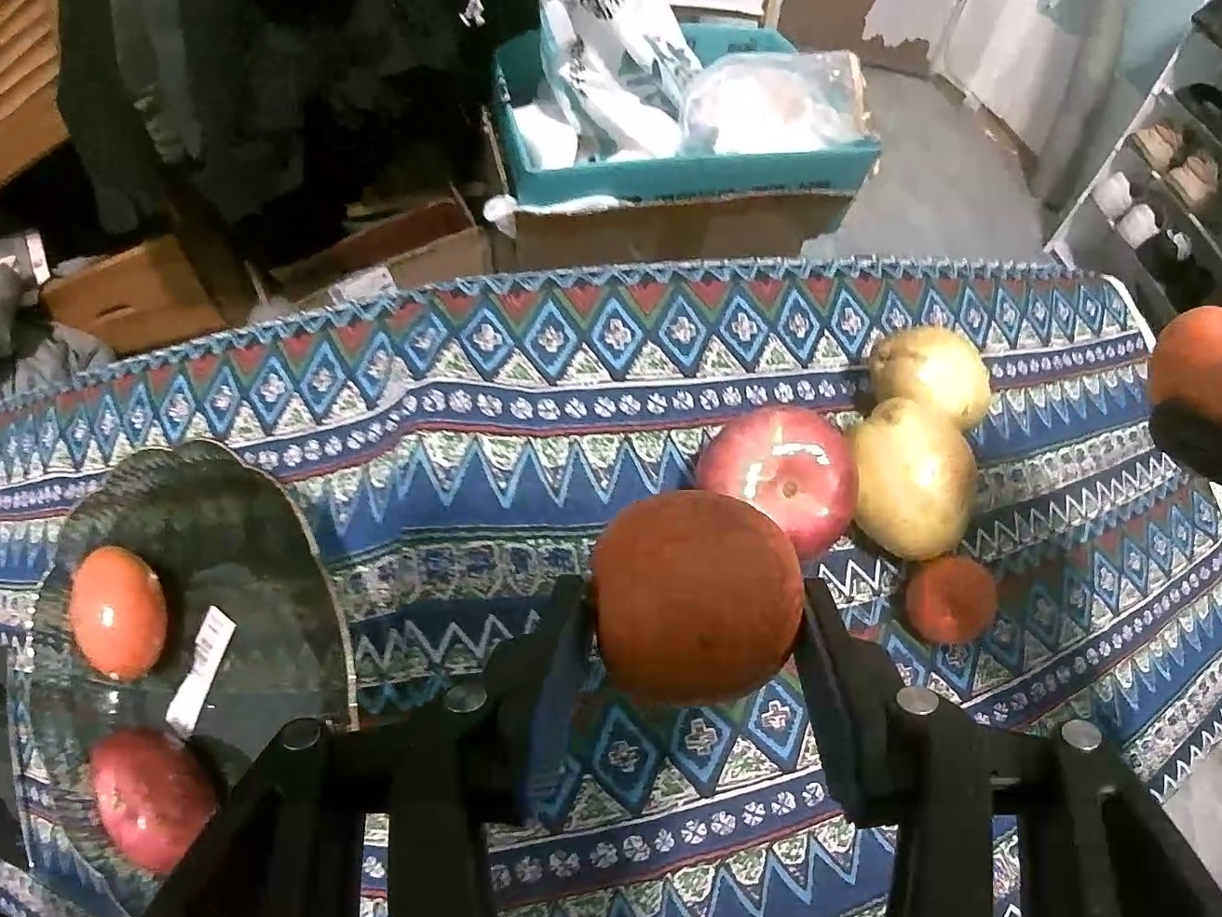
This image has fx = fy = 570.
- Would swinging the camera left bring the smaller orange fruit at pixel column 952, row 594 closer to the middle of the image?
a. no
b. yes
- a. no
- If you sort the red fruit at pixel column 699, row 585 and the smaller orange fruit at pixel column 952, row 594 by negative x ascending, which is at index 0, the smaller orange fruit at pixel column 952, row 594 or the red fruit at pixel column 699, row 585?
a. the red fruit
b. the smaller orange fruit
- b. the smaller orange fruit
